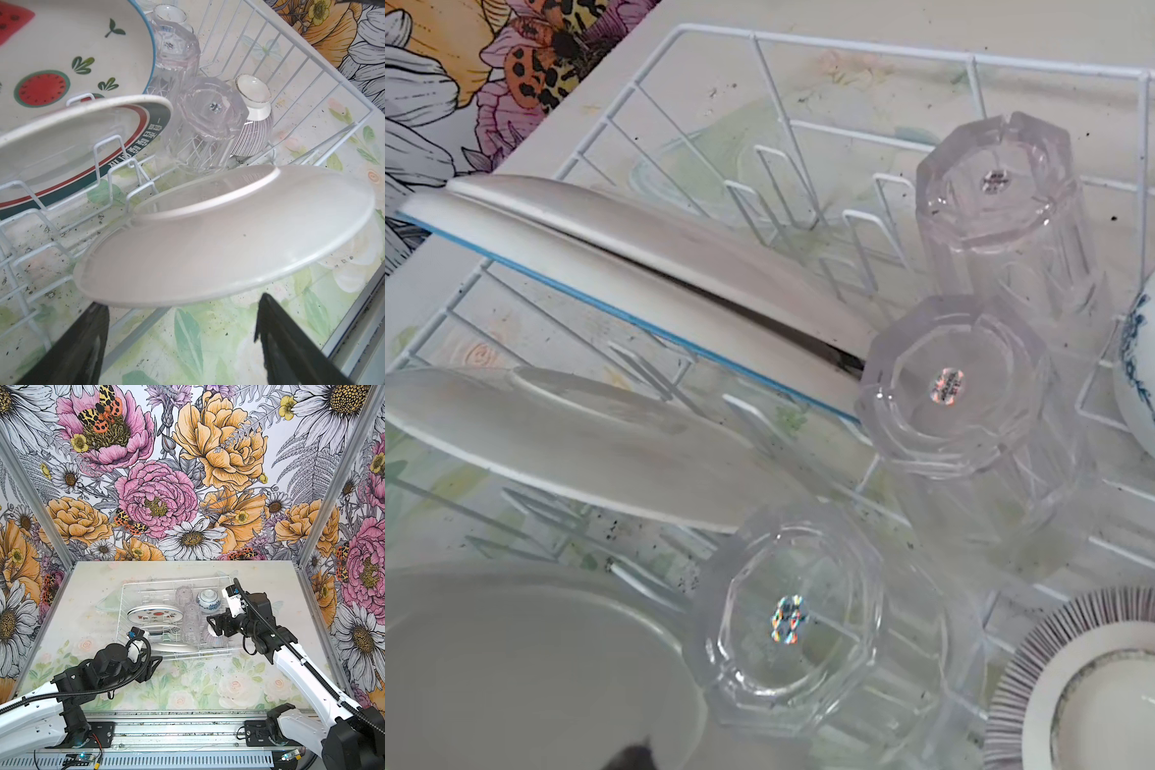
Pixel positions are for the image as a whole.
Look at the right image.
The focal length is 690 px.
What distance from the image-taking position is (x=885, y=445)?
0.22 m

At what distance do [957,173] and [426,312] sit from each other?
50.1cm

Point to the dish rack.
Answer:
[1149,78]

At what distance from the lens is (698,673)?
8.40 inches

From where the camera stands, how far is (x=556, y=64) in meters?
0.77

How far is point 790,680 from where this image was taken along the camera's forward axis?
0.20 m

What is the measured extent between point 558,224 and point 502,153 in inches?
23.41

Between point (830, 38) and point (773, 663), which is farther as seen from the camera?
point (830, 38)

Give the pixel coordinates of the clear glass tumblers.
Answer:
(792, 620)

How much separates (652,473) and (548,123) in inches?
21.87

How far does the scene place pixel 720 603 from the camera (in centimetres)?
22.0

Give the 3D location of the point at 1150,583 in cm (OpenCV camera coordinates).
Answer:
(15.8, 7.9, 25.6)

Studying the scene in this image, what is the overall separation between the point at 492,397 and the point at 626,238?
7.4 centimetres

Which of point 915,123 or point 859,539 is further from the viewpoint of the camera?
point 915,123

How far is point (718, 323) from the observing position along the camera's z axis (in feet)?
0.75

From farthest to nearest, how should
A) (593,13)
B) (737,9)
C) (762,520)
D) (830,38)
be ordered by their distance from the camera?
1. (593,13)
2. (737,9)
3. (830,38)
4. (762,520)

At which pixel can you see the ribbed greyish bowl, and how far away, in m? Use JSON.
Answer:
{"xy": [1141, 762], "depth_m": 0.165}

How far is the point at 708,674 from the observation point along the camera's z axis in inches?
8.32

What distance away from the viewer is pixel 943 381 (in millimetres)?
220

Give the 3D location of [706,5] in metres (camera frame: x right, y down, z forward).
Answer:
(-0.053, -0.343, 0.704)
